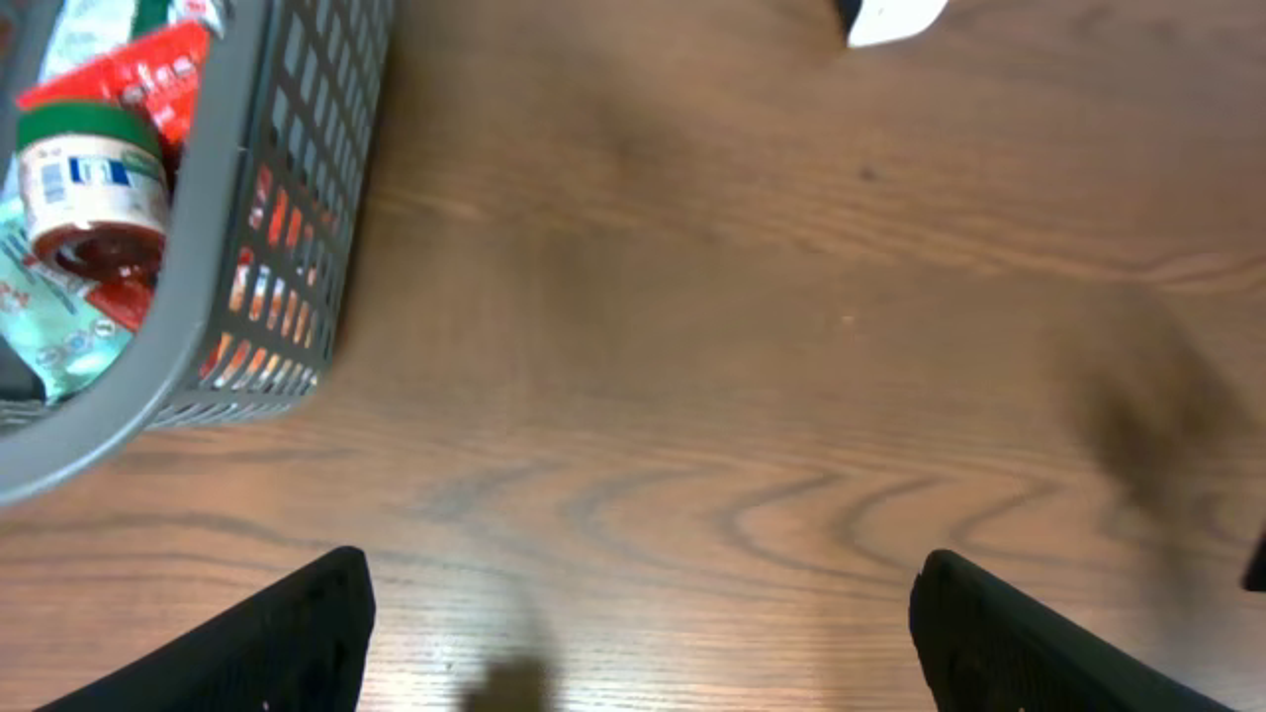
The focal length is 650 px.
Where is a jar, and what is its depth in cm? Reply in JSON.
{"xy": [90, 165], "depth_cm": 34.8}
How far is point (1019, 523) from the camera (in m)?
0.521
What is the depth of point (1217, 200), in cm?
60.6
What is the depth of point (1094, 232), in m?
0.579
